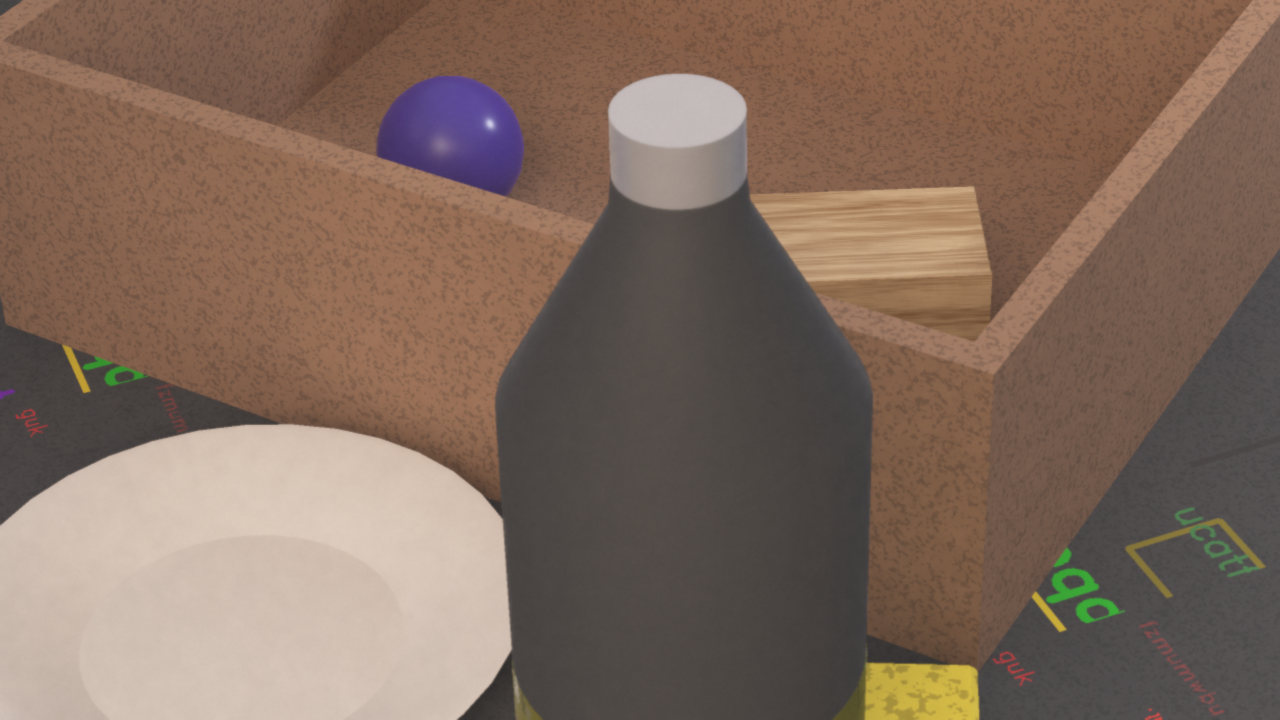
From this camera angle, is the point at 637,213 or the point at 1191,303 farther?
the point at 1191,303

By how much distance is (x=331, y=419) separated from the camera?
1058 mm

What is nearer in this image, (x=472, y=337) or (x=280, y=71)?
(x=472, y=337)

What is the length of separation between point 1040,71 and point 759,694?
0.533 m

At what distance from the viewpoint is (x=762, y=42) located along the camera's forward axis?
1.244 m

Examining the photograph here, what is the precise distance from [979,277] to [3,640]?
0.355 metres

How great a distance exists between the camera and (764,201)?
42.90 inches

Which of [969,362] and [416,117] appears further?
[416,117]

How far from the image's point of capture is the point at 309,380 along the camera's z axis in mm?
1052

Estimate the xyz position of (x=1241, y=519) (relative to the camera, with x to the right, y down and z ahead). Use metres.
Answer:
(0.204, 0.054, 1.017)

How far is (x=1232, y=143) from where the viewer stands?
3.424 feet

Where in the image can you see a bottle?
(685,451)

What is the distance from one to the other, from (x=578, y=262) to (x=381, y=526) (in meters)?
0.354

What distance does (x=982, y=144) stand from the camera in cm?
120.2

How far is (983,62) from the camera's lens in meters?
1.191

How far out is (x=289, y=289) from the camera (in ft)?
3.383

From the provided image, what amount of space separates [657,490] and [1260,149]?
48.1 centimetres

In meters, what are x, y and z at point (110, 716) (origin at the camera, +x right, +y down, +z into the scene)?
(-0.167, 0.113, 0.948)
